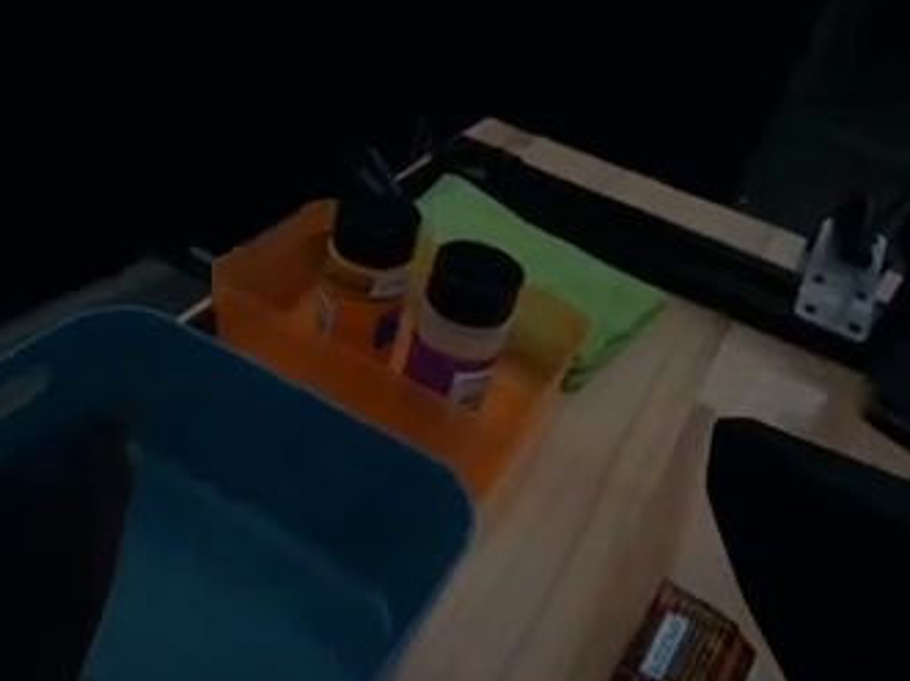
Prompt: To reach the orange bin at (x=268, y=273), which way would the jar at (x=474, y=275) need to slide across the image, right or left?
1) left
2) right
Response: 1)

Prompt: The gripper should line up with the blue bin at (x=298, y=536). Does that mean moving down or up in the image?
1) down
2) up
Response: 1)

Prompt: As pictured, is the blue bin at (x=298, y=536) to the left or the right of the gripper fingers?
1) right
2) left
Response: 2)

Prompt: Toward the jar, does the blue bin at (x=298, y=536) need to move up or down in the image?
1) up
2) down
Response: 1)

